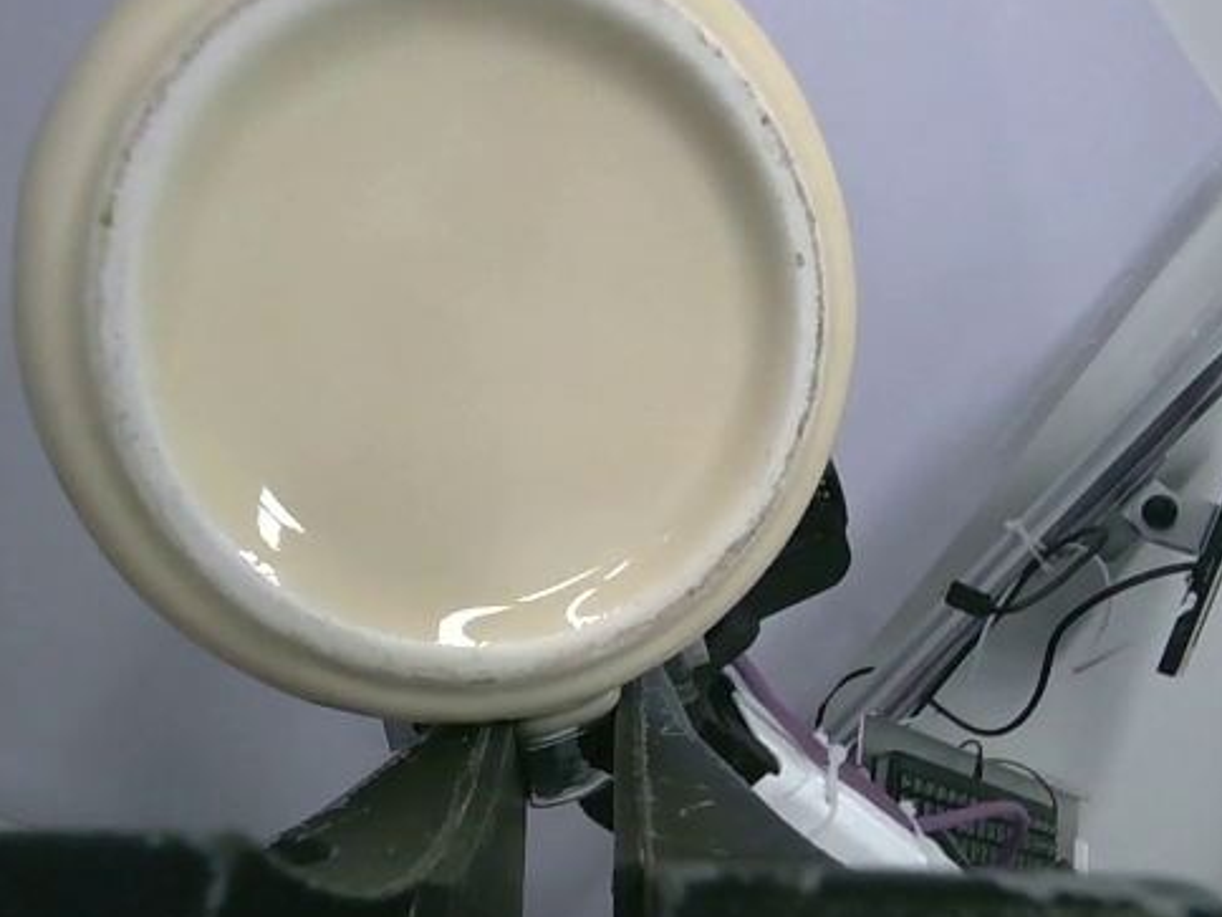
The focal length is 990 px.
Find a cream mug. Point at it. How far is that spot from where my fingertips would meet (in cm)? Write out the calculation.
Where the fingertips would meet: at (581, 669), depth ~ 14.9 cm
Cream mug: at (435, 266), depth ~ 9.7 cm
Ahead = object depth - fingertip depth = 9.7 - 14.9 = -5.2 cm
Right of the fingertips ~ -1.2 cm
Down from the fingertips ~ -4.6 cm
Distance = sqrt(ahead**2 + right**2 + down**2) = sqrt((-5.2)**2 + (-1.2)**2 + (-4.6)**2) = 7.0 cm
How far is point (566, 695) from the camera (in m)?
0.10
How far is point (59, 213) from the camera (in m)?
0.09
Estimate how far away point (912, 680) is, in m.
0.73
